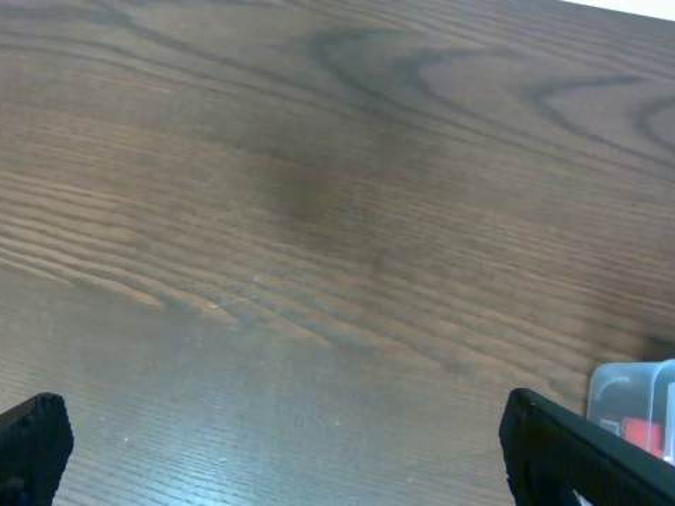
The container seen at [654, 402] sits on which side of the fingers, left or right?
right

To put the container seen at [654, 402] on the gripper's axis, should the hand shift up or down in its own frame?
down

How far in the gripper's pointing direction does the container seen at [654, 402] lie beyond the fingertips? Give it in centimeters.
15.3

